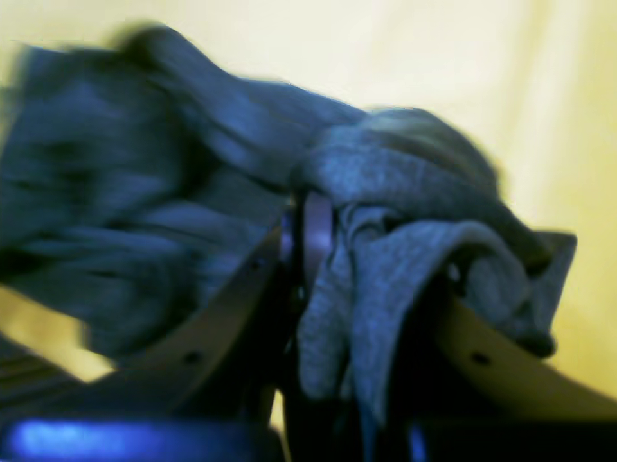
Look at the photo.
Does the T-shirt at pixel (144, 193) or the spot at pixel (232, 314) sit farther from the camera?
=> the T-shirt at pixel (144, 193)
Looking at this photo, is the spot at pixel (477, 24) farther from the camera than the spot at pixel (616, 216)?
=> yes
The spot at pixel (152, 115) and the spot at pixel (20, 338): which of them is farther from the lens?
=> the spot at pixel (20, 338)
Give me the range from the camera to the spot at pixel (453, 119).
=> 21.5 centimetres
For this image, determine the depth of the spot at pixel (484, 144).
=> 20.9 centimetres
